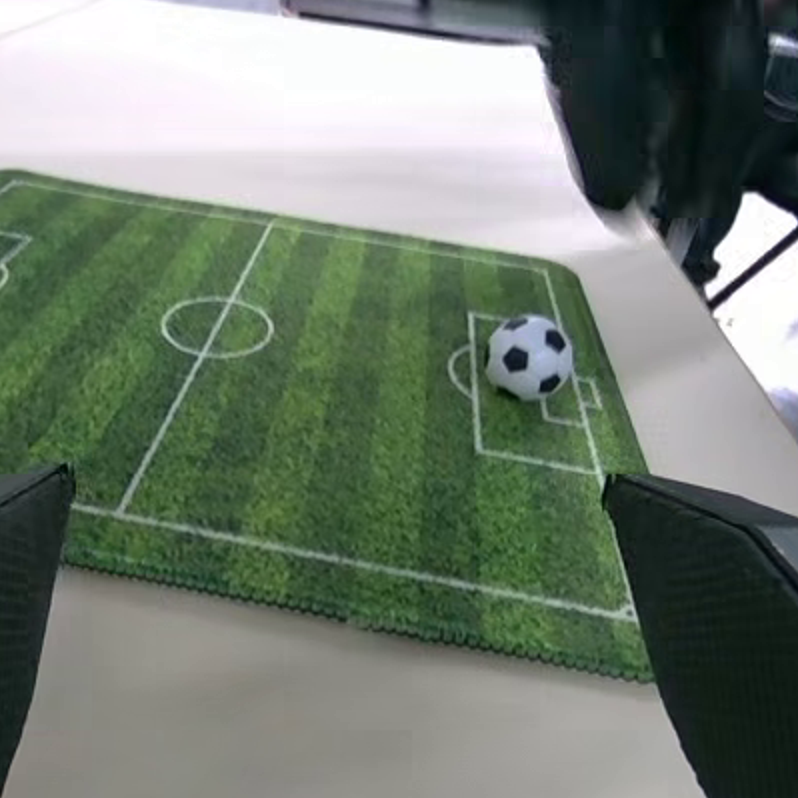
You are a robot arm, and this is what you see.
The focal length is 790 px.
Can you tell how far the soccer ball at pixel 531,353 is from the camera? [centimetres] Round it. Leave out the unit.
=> 21
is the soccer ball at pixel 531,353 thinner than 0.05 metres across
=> Yes
